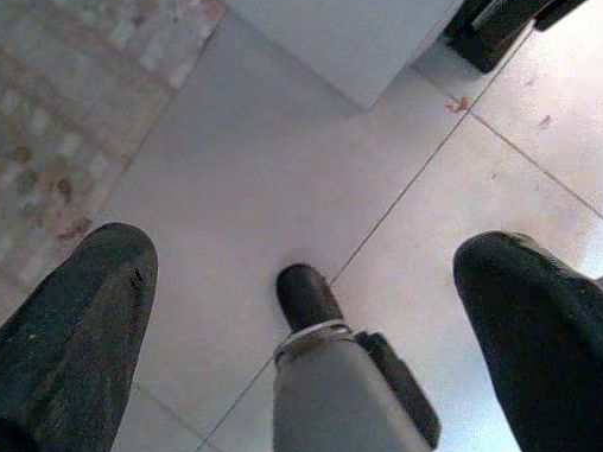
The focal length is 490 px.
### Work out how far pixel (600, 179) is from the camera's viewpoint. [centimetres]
67.7cm

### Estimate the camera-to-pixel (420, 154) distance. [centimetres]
66.2cm

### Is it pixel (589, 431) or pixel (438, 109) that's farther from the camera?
pixel (438, 109)

